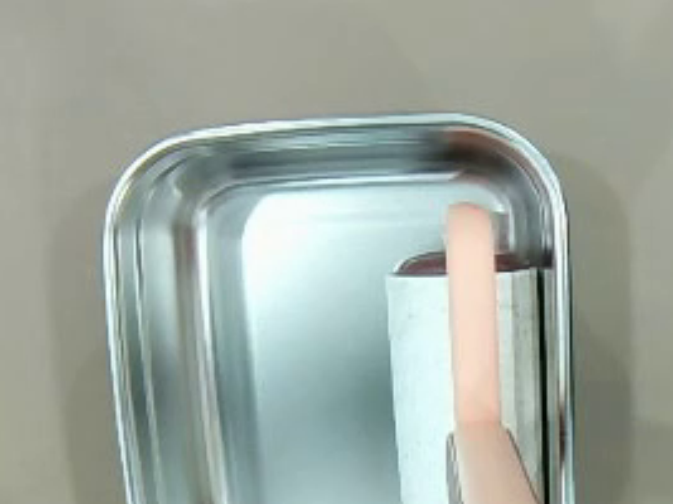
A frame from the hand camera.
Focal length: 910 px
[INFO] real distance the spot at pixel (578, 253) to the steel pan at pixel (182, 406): 13.8 cm.
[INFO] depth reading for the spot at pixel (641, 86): 28.5 cm.
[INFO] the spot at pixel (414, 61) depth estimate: 29.5 cm.
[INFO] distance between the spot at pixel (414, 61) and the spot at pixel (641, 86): 7.4 cm.
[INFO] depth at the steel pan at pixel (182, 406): 29.6 cm.
